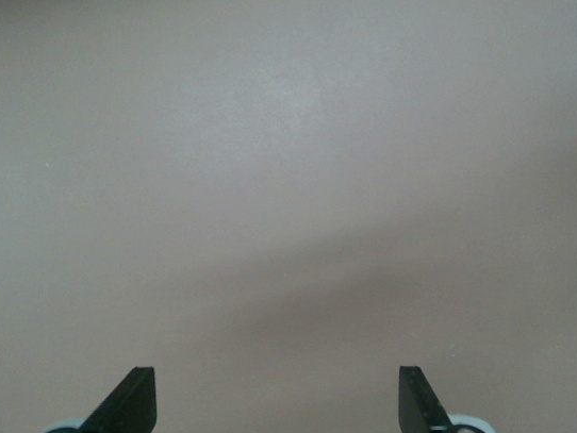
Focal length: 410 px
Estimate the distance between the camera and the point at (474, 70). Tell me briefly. 530 mm, roughly.
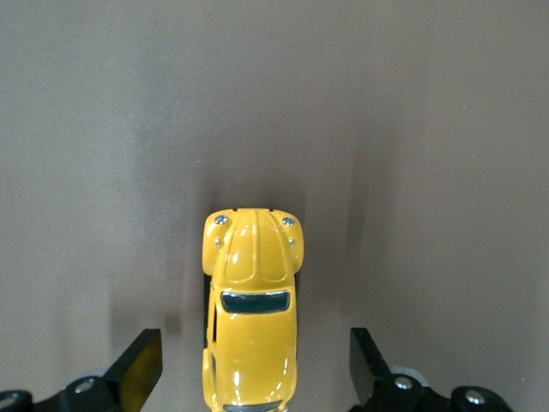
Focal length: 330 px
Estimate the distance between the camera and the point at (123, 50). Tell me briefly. 152 mm, roughly.
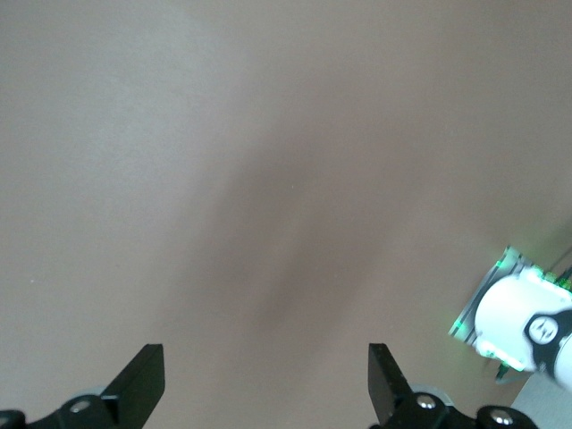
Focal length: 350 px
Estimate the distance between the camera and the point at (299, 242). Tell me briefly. 513 mm, roughly.
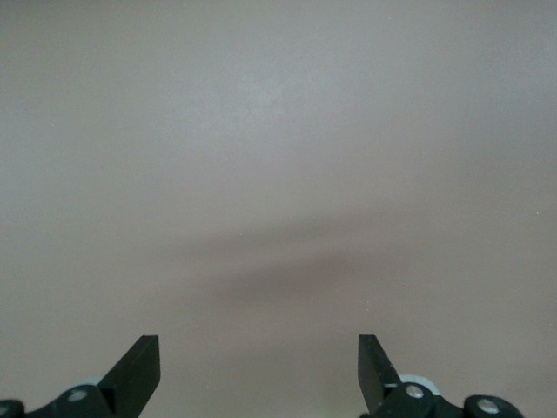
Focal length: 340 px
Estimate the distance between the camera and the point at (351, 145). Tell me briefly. 565 mm, roughly.
